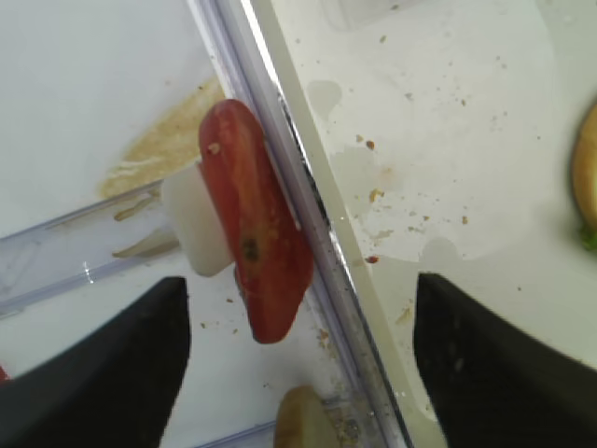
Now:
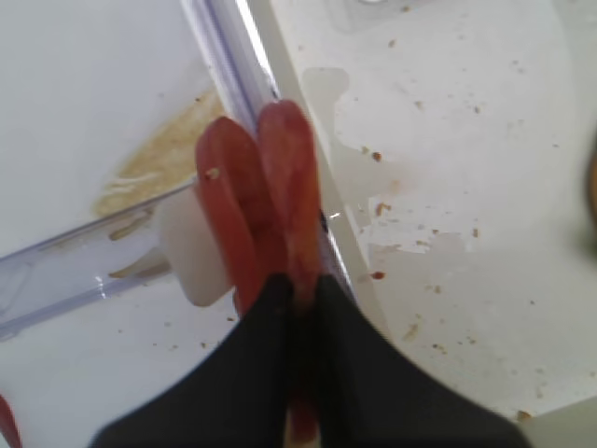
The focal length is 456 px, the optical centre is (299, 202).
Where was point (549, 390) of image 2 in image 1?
hidden
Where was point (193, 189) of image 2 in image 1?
[197, 165]
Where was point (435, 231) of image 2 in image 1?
[426, 218]
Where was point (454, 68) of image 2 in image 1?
[443, 62]
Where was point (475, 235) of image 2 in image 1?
[464, 223]
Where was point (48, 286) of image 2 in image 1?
[53, 264]
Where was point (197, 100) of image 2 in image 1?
[200, 88]
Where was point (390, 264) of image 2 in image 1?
[383, 249]
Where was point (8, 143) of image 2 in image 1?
[21, 125]
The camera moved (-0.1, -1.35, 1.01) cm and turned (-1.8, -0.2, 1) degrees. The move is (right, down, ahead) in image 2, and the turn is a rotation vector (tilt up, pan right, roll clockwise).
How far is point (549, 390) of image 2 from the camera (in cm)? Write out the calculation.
In image 1: hidden, so can't triangulate
Depth by eye ≈ 22.3 cm
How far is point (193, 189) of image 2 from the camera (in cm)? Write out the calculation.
In image 1: (197, 165)
Lens distortion: small
With the camera's turn undone = (197, 165) rotated by (1.8, 0.2, -1) degrees = (198, 152)
Disparity in y = 152 − 189 = -37 px
Pixels from centre = 152 − 202 = -50 px
Depth = (focal length × move down − pixels from centre × move ahead) / disparity = (456 × (-1.35) − (-50) × 1.01) / (-37) = (-615.6 − (-50.5)) / (-37) = -565.1 / (-37) = 15.3 cm
